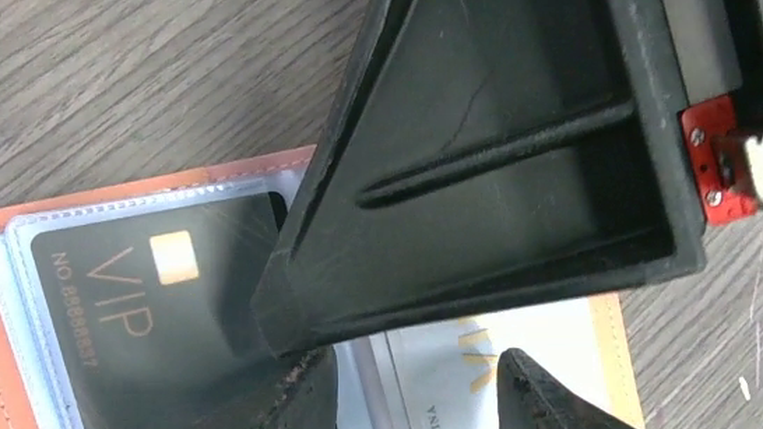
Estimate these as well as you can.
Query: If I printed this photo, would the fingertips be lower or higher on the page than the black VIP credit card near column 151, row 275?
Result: lower
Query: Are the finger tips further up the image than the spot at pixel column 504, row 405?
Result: yes
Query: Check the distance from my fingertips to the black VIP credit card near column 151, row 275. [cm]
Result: 6.3 centimeters
